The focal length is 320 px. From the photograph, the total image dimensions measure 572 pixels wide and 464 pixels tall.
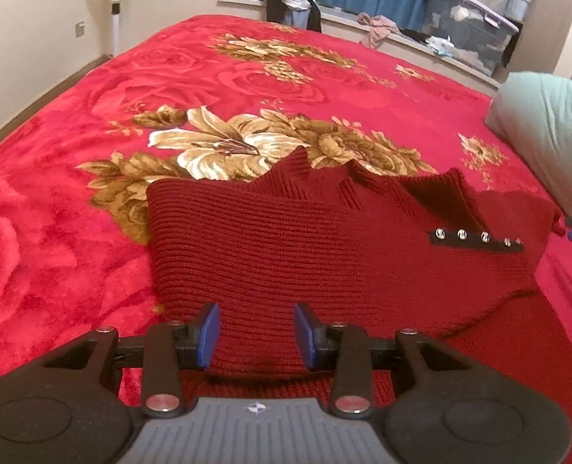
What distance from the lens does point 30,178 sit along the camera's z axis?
28.2 cm

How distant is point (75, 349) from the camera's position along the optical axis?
0.239 ft

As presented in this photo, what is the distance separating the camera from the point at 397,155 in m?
0.512

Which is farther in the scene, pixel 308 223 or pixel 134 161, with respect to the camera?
pixel 134 161

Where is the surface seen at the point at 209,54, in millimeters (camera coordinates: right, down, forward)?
(-183, -442, 695)

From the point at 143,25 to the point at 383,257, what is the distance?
76.56 inches

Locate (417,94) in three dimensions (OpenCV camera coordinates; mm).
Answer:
(412, -419, 870)

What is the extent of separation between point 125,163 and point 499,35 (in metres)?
2.312

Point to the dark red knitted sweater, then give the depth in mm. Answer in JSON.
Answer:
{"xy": [310, 253], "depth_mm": 260}

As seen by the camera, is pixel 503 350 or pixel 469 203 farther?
pixel 469 203

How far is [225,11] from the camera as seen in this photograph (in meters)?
1.512

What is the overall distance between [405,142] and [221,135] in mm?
348

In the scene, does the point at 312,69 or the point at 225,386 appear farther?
the point at 312,69

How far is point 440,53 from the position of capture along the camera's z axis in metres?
1.579

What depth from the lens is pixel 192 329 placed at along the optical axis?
0.100m

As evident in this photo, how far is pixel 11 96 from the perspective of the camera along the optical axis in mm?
965

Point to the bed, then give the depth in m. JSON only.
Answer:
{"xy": [50, 184], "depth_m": 0.285}

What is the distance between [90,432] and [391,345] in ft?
0.286

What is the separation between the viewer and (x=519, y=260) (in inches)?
13.65
